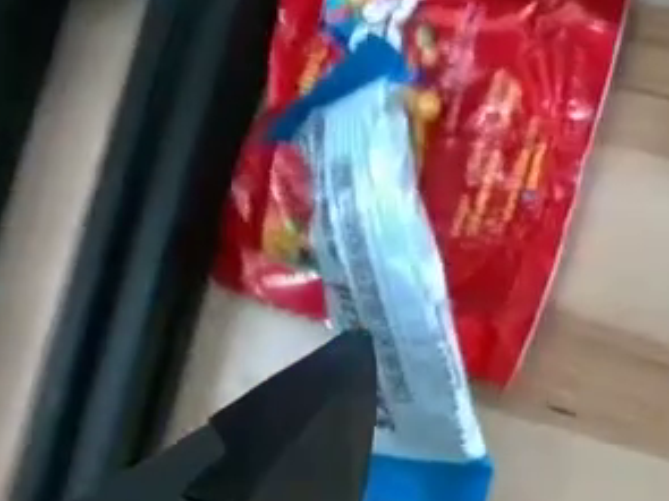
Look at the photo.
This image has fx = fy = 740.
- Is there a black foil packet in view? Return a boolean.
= False
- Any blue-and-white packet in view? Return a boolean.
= True
